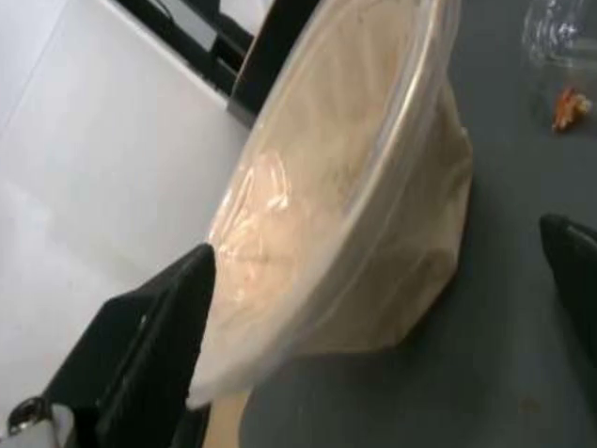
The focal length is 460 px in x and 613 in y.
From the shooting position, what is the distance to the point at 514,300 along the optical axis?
0.561ft

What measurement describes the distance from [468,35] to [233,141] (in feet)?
0.953

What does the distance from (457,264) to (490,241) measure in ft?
0.058

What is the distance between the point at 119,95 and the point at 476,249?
0.400 meters

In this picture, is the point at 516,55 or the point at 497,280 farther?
the point at 516,55

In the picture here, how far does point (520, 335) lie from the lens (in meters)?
0.163

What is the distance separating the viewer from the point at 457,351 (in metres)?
0.188

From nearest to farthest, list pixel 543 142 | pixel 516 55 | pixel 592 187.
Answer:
pixel 592 187 → pixel 543 142 → pixel 516 55

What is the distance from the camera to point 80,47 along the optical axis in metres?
0.472

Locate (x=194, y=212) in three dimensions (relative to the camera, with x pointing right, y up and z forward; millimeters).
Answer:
(-112, 10, 512)

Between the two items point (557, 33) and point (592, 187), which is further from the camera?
point (557, 33)

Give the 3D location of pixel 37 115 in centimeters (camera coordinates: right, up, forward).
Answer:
(-25.5, 8.0, 47.1)

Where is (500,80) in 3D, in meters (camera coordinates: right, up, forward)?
(0.107, 0.057, 0.235)

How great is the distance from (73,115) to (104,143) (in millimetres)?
34

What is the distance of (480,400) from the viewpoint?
0.168 m

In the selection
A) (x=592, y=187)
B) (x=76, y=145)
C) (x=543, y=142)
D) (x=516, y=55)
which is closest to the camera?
(x=592, y=187)

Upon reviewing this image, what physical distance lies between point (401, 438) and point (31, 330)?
17.31 inches

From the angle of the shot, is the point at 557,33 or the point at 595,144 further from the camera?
the point at 557,33

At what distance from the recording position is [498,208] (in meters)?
0.198

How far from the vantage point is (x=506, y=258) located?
184mm

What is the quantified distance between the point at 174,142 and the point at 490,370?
40.0 centimetres

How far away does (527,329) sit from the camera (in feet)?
0.526

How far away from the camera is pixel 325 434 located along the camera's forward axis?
255 mm
